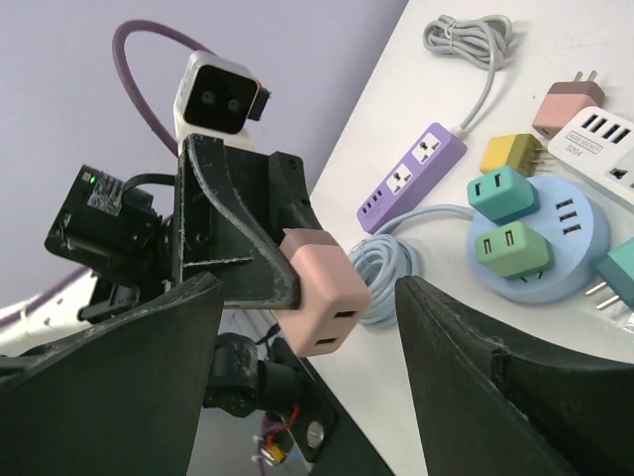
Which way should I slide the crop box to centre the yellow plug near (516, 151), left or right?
Right
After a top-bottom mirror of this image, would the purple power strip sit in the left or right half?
Right
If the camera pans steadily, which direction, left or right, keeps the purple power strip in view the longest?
Right
